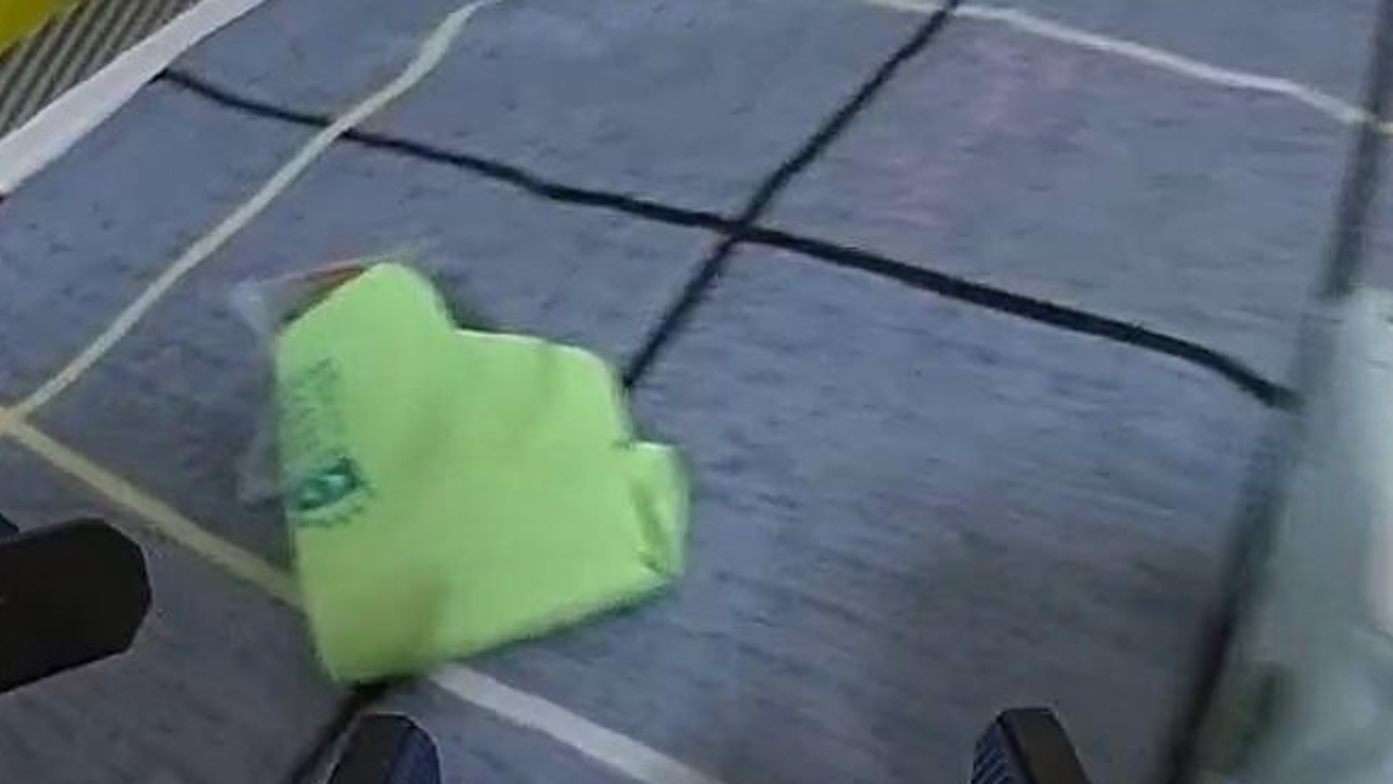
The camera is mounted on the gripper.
(1) Can the hand, opened 0.04 metres, get around the light green cloth at pixel <469, 480>? Answer yes or no.
Solution: no
